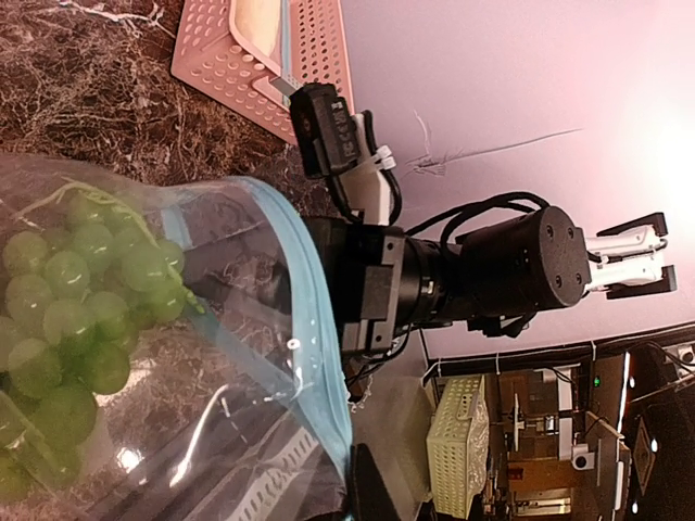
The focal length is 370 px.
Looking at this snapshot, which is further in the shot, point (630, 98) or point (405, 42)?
point (405, 42)

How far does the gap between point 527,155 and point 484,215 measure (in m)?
0.135

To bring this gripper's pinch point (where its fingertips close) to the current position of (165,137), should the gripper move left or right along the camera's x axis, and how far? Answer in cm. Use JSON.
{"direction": "left", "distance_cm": 14.2}

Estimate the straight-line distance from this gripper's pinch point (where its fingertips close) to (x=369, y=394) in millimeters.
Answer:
436

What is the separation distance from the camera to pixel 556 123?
0.542 meters

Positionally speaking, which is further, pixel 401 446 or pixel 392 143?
pixel 392 143

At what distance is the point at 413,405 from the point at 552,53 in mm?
690

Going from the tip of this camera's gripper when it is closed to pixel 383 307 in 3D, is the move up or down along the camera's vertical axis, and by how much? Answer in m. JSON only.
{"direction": "up", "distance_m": 0.032}

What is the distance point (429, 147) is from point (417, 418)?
516 mm

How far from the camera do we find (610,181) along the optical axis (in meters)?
0.524

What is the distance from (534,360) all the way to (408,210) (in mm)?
394

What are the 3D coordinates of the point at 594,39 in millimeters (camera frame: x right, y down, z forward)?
(447, -387, 461)

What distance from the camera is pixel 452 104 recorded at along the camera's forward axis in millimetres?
613

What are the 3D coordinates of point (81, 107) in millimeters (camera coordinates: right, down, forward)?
(-178, -106, 201)

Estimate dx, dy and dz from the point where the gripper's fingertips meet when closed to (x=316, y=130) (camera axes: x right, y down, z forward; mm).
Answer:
(-14, -124, 98)

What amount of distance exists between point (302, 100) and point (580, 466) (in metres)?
0.800

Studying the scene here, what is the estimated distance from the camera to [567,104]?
0.523 m

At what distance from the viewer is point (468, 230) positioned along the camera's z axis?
25.97 inches

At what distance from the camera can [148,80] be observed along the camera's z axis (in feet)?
0.834

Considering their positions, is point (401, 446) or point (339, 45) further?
point (401, 446)

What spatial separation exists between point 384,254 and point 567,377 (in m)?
0.667

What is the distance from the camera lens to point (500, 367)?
0.691 metres

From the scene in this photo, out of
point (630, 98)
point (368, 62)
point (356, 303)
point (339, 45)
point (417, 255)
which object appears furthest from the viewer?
point (368, 62)

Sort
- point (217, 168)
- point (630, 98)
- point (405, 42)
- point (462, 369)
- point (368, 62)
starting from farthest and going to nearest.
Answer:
1. point (462, 369)
2. point (368, 62)
3. point (405, 42)
4. point (630, 98)
5. point (217, 168)

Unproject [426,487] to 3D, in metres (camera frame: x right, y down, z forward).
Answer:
(0.181, 0.466, 0.656)

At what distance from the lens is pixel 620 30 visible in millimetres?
431

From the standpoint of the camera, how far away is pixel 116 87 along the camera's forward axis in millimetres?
227
